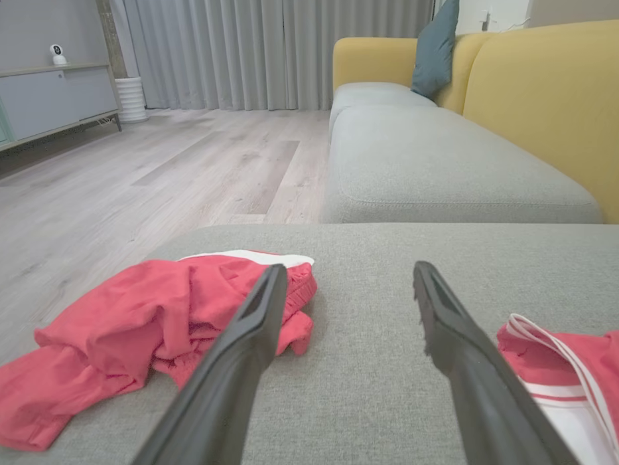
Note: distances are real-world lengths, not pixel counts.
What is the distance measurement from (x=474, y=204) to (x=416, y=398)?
0.481m

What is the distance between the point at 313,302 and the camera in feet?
0.981

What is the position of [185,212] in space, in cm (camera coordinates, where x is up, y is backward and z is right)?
(8.2, -140.3, -50.5)

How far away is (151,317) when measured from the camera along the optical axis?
225mm

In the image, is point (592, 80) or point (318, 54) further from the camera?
point (318, 54)

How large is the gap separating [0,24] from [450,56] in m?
2.760

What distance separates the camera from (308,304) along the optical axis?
29.8 centimetres

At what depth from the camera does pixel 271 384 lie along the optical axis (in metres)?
0.229

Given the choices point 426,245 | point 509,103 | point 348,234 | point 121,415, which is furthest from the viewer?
point 509,103

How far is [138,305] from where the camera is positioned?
23.1 cm

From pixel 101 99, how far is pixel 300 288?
2.964 meters

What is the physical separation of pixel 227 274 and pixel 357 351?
12.1 centimetres

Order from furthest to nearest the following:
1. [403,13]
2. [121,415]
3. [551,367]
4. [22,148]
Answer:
[403,13] > [22,148] > [121,415] > [551,367]

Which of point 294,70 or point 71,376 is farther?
point 294,70

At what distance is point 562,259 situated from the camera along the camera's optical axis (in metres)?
0.328

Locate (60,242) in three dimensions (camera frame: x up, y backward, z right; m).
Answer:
(-0.035, -1.227, -0.876)

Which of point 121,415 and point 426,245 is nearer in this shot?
point 121,415

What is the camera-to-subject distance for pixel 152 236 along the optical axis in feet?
4.038

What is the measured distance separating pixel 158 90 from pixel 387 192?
12.774 feet

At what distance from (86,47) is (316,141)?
2.137 metres

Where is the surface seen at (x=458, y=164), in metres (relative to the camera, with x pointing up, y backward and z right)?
(0.150, -0.684, 0.328)

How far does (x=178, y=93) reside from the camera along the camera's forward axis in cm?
375.3

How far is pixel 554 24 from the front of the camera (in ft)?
4.138
